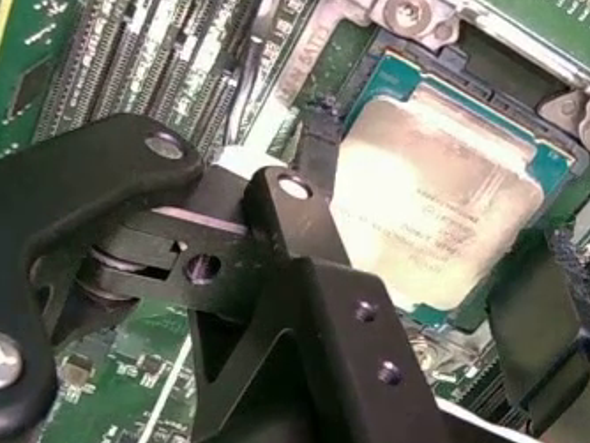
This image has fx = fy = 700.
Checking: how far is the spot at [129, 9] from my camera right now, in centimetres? 13.7 centimetres.
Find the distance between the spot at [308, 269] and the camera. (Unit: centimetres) 8.8 centimetres.
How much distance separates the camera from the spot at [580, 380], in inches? 4.3 inches.
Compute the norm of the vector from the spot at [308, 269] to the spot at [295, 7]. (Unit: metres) 0.065 metres.
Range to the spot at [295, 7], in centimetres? 13.4 centimetres.
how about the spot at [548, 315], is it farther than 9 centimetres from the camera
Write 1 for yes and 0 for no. 1
